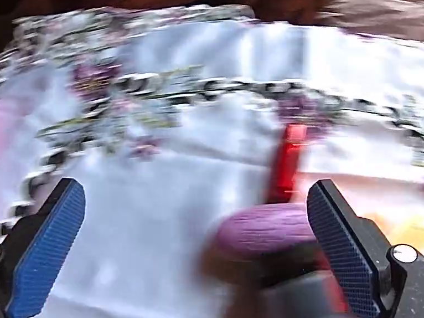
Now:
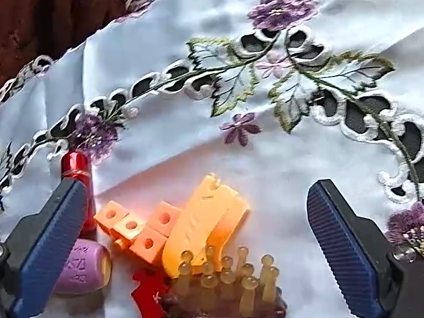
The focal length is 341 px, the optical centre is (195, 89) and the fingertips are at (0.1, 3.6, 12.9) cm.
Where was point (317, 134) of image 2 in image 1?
out of view
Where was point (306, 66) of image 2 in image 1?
out of view
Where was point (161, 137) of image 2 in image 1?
[369, 155]
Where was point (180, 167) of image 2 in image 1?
[379, 187]
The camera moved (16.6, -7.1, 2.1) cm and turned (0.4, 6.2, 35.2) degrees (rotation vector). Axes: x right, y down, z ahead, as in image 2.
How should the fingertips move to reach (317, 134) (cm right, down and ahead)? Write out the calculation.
Match in image 1: out of view, so can't triangulate
Estimated depth ≈ 21.7 cm
Right of the camera ≈ 8.2 cm
Down from the camera ≈ 3.0 cm
From the fingertips = (right, down, depth) − fingertips = (8.2, 3.0, 21.7) − (0.1, 3.6, 12.9) = (8.1, -0.6, 8.8) cm
Between the fingers? no
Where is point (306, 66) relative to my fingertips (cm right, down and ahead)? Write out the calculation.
Match in image 1: out of view, so can't triangulate
Estimated depth ≈ 25.3 cm
Right of the camera ≈ 8.6 cm
Down from the camera ≈ -1.8 cm
From the fingertips = (right, down, depth) − fingertips = (8.6, -1.8, 25.3) − (0.1, 3.6, 12.9) = (8.5, -5.4, 12.4) cm
Between the fingers? no
